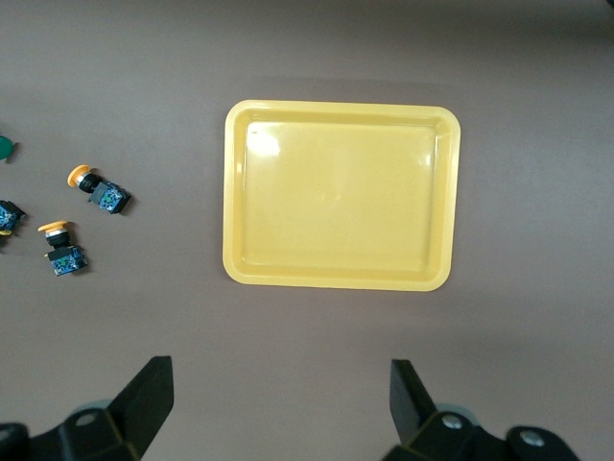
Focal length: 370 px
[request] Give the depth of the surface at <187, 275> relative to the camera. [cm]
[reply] That's 57.9 cm.
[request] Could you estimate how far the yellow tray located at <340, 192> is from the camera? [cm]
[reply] The camera is 56.3 cm from the yellow tray located at <340, 192>.
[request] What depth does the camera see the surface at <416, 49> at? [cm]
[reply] 54.2 cm or so.
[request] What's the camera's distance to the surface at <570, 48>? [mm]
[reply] About 537 mm from the camera.
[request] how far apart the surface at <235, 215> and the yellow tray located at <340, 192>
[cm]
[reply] About 16.0 cm.
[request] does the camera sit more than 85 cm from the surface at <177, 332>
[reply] no
